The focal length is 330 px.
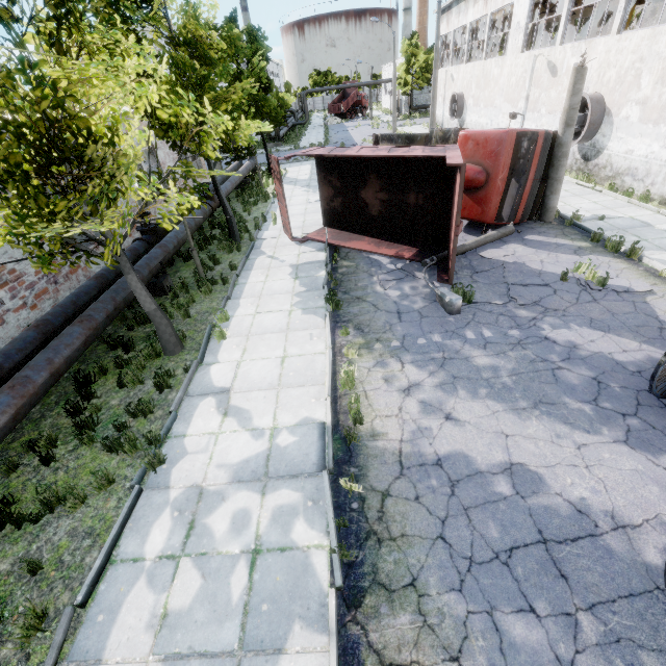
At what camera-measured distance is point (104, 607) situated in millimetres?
4086

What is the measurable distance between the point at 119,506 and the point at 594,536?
6.62m

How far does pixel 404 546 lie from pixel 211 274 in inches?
410

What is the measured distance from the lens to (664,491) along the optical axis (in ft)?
14.6

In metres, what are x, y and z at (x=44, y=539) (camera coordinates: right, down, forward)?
(-4.20, 3.00, 4.84)

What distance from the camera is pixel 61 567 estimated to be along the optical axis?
4504 millimetres

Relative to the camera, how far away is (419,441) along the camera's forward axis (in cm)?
548

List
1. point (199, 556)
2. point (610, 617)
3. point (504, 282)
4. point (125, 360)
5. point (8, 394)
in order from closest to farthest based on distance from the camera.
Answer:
1. point (610, 617)
2. point (199, 556)
3. point (8, 394)
4. point (125, 360)
5. point (504, 282)

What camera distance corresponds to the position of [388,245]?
11.9 meters

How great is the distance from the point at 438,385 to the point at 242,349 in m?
4.56

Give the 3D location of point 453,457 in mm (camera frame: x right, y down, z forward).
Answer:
(1872, 1937, 5188)

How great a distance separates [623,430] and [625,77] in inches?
635

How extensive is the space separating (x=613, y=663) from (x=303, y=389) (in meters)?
5.25

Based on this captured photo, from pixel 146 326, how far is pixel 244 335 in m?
3.15

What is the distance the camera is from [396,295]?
932 centimetres

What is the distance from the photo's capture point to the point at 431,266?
1038cm

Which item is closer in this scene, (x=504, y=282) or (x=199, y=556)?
(x=199, y=556)

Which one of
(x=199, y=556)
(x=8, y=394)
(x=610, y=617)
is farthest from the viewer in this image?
(x=8, y=394)

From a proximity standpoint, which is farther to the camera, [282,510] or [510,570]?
[282,510]

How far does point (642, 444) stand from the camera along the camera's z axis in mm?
5023

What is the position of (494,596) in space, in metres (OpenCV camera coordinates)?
(1.83, 2.98, 3.77)

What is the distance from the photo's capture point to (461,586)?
3.87 metres

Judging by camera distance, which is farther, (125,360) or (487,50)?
(487,50)
